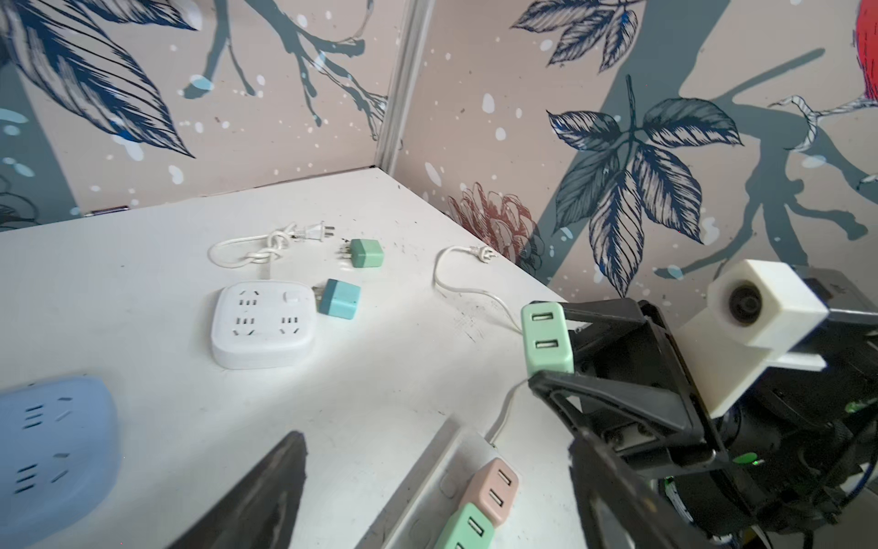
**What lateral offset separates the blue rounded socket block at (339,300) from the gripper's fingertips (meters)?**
Left: 0.119m

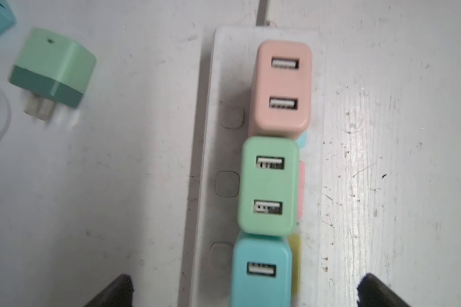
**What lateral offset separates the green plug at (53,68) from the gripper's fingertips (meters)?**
Left: 0.137m

